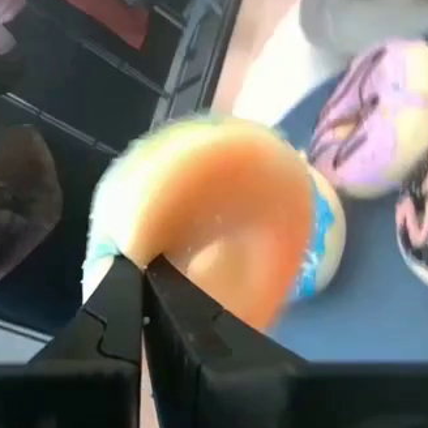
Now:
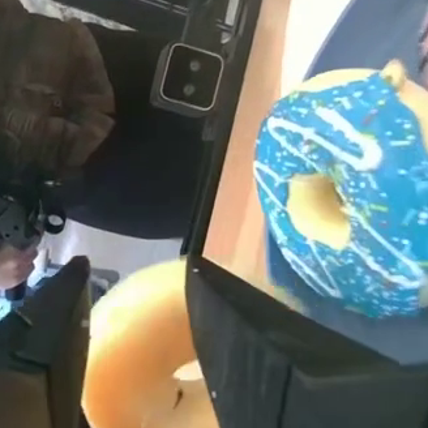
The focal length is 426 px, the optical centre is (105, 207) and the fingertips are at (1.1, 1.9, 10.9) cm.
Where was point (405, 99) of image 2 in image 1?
[308, 170]
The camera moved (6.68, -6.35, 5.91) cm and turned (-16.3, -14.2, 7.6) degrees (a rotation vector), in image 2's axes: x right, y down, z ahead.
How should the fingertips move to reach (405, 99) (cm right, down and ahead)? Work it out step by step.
In image 1: (308, 170)
Lens distortion: small
With the camera's turn undone = (308, 170) rotated by (16.3, 14.2, -7.6) degrees = (467, -22)
Parallax in y = -22 - 99 = -121 px
Pixels from centre = -22 - 207 = -229 px
Depth = (focal length × move down - pixels from centre × move ahead) / parallax = (426 × (-6.35) - (-229) × 5.91) / (-121) = (-2705.1 - (-1353.39)) / (-121) = -1351.71 / (-121) = 11.2 cm
Right of the camera = (x - centre x) × depth / focal length = (405 - 105) × 11.2 / 426 = 7.9 cm
Down from the camera = (y - centre y) × depth / focal length = (99 - 207) × 11.2 / 426 = -2.8 cm
Offset = (right, down, depth) - fingertips = (7.9, -2.8, 11.2) - (1.1, 1.9, 10.9) = (6.8, -4.7, 0.3) cm
Between the fingers? no
